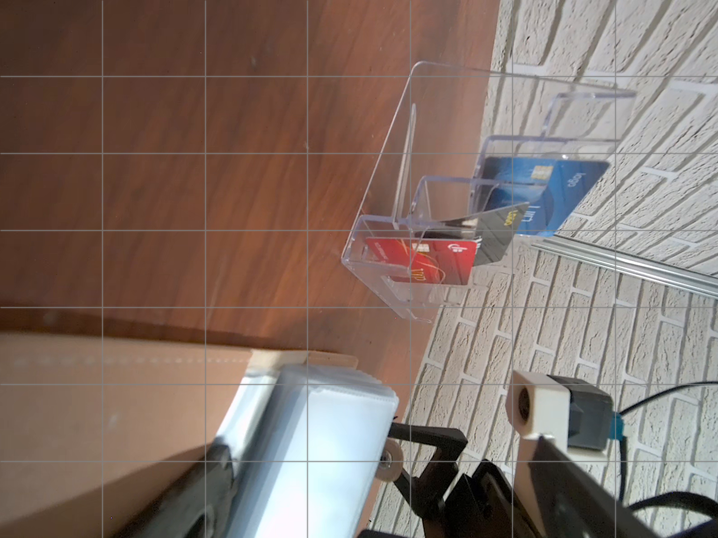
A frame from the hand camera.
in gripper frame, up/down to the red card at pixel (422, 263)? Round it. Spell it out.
up by two centimetres
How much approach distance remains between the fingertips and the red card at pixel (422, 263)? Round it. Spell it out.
nine centimetres
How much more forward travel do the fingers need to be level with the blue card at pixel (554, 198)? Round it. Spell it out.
ten centimetres
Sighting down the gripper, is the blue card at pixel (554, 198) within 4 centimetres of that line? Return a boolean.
false
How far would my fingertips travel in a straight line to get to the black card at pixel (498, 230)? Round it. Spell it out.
eleven centimetres
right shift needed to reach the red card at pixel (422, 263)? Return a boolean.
true
